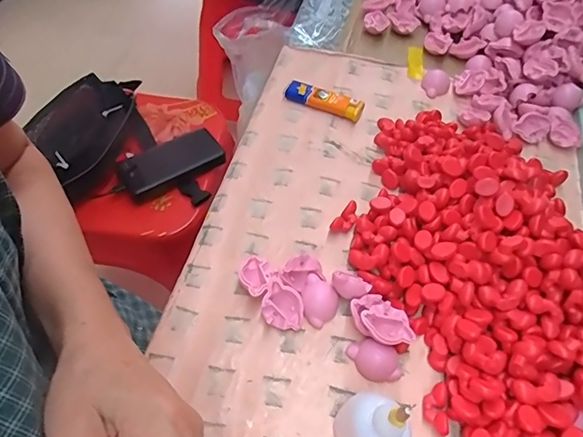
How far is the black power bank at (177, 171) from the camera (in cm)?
68.5
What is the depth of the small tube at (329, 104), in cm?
44.4
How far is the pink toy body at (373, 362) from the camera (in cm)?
30.6
